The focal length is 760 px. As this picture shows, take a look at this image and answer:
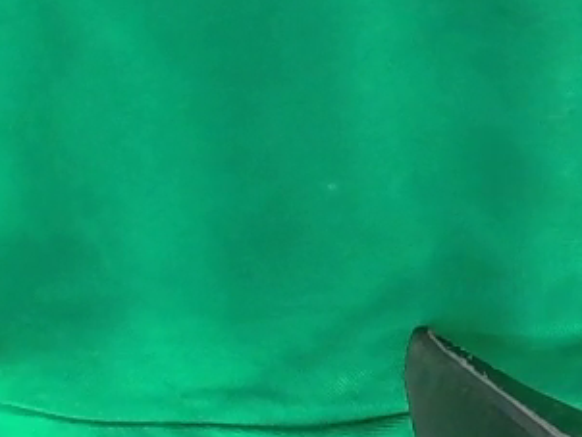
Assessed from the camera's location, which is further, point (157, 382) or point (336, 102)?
point (157, 382)

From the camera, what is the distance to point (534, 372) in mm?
153

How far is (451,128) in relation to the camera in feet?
0.44

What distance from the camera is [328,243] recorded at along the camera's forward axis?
142mm

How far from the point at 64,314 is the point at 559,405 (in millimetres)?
91

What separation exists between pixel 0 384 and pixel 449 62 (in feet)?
0.36

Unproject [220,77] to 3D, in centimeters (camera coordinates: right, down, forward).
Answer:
(-1.2, -2.4, 13.0)

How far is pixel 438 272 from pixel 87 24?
0.08 m

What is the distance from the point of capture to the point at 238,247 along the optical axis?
0.14 m

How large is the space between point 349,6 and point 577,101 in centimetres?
4.2

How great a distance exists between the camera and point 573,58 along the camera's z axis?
131mm

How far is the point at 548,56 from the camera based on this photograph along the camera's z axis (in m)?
0.13

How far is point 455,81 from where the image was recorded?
13.2cm

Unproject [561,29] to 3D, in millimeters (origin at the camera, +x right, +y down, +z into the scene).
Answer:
(44, -31, 129)

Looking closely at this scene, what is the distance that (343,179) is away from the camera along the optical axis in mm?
137

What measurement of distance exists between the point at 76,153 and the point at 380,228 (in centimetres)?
5.7

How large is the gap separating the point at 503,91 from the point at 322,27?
0.107 ft

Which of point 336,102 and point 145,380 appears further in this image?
point 145,380

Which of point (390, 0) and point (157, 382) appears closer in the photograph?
point (390, 0)

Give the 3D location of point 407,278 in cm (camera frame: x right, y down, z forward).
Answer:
(2.2, 1.1, 14.5)

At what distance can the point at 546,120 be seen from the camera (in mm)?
135
